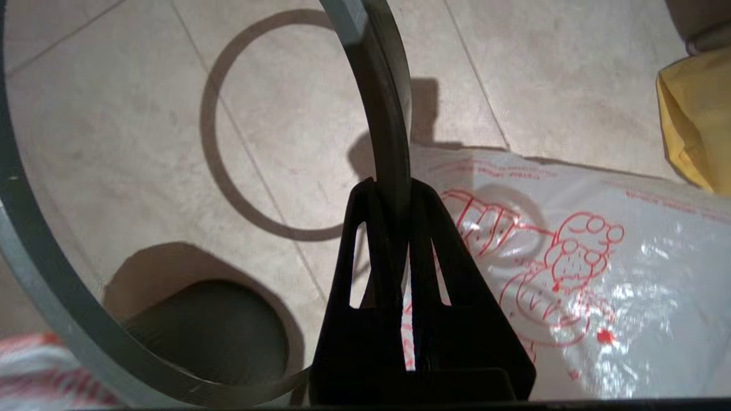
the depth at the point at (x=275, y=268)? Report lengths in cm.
50.3 cm

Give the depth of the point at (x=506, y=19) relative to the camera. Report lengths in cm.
41.3 cm

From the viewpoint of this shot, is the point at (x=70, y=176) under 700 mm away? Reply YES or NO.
YES

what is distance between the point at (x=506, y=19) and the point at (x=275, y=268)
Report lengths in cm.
41.4 cm

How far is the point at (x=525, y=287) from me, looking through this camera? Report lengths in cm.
36.8 cm

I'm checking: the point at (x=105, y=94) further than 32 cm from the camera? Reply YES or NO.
YES

